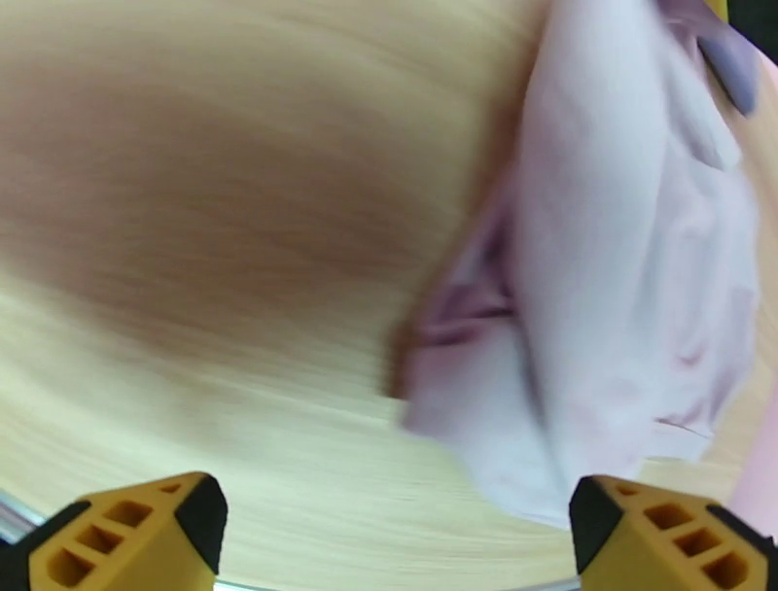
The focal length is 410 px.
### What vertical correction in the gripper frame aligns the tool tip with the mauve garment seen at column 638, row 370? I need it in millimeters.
down: 46 mm

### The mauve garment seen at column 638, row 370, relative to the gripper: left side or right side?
right

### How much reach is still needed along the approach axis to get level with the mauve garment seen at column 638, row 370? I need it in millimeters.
approximately 107 mm

